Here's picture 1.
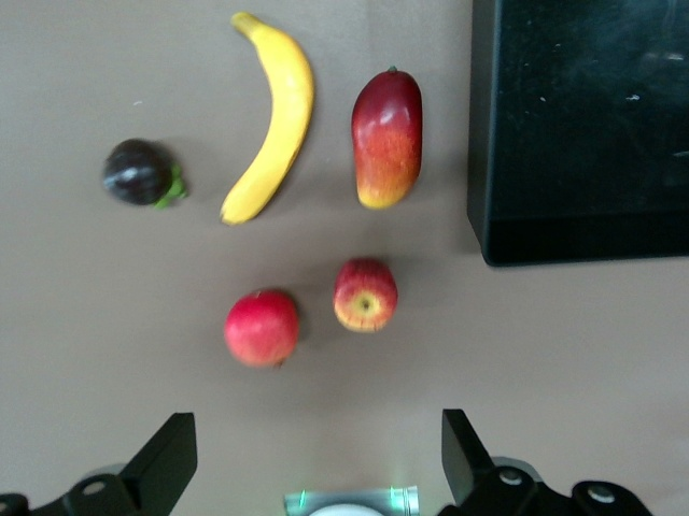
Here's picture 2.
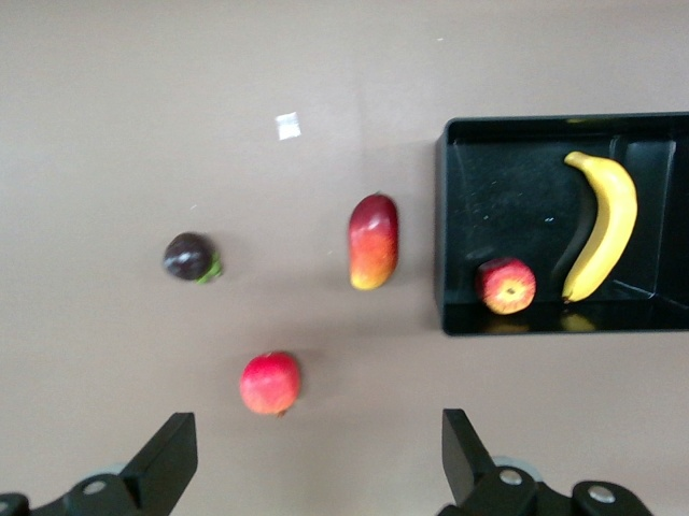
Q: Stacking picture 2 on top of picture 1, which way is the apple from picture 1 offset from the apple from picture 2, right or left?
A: left
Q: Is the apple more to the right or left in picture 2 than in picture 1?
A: right
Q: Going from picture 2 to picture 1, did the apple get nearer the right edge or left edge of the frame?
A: left edge
